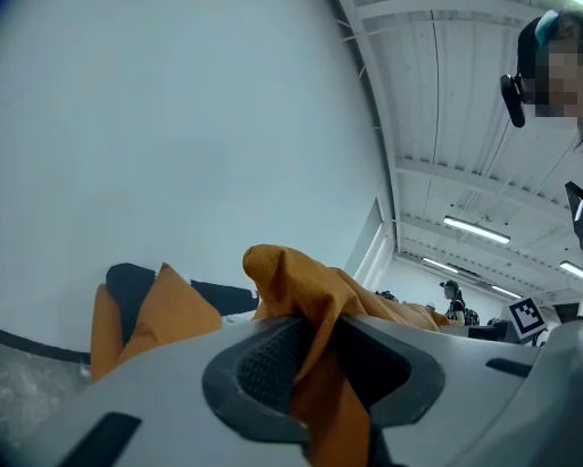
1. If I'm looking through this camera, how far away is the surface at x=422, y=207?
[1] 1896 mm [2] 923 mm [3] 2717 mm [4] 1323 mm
[3] 2717 mm
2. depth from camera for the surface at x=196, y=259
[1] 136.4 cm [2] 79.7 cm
[2] 79.7 cm
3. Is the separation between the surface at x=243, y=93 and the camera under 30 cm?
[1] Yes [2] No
[2] No
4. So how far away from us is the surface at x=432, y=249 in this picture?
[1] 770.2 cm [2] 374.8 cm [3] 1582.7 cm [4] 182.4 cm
[2] 374.8 cm
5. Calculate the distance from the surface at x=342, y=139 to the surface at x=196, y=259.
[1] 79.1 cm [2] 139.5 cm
[2] 139.5 cm
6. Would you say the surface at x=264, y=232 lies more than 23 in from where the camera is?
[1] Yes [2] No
[1] Yes
